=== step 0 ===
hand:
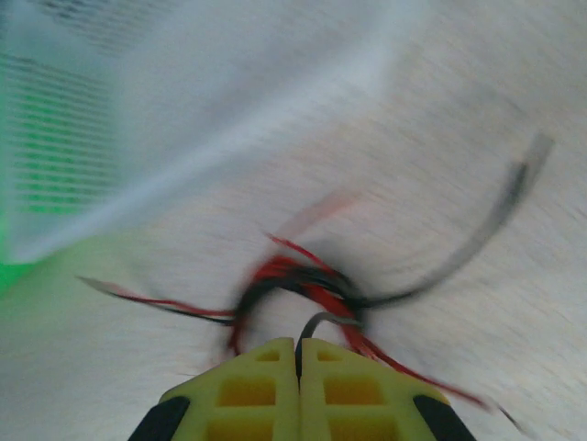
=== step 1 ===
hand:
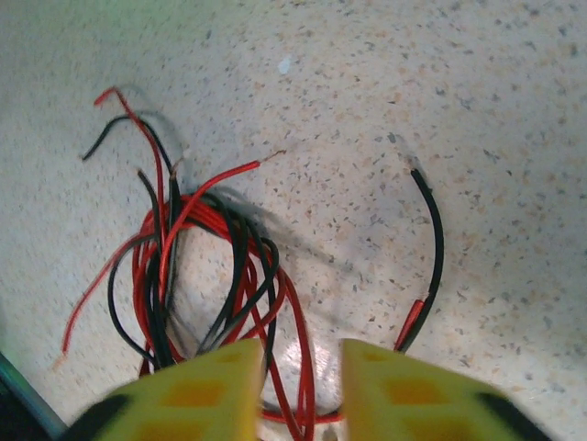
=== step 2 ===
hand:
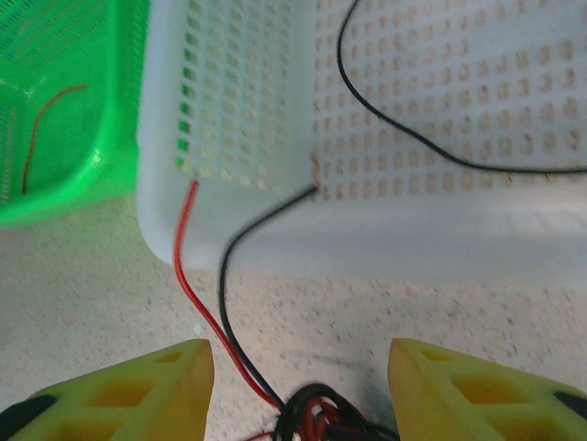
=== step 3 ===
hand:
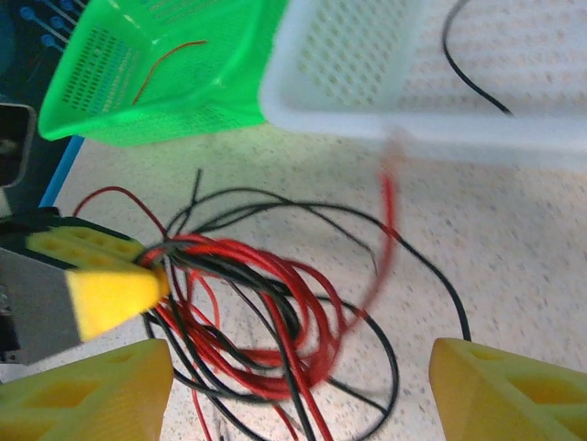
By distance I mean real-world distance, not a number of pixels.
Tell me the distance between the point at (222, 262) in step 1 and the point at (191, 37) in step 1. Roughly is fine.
Roughly 14 centimeters

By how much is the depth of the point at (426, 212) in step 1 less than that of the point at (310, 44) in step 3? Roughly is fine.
9 centimeters

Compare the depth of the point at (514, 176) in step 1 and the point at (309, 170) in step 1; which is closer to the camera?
The point at (514, 176) in step 1

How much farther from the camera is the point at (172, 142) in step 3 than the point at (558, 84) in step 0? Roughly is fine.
26 centimeters

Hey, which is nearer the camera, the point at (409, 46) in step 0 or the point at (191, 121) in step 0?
The point at (409, 46) in step 0

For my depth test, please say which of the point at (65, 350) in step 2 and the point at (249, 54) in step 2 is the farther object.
The point at (65, 350) in step 2

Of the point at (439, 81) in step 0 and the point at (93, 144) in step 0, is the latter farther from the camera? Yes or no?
Yes

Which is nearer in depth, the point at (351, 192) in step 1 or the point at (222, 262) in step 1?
The point at (351, 192) in step 1

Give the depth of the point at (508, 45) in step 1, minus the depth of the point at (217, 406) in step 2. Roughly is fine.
-13 centimeters

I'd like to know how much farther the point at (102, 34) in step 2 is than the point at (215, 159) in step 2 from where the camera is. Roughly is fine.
Roughly 20 centimeters

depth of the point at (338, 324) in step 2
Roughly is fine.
Roughly 23 centimeters

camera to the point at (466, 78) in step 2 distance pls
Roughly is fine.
Roughly 20 centimeters

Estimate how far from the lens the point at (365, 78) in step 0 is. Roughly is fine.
Roughly 26 centimeters

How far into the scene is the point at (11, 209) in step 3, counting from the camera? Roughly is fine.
Roughly 62 centimeters

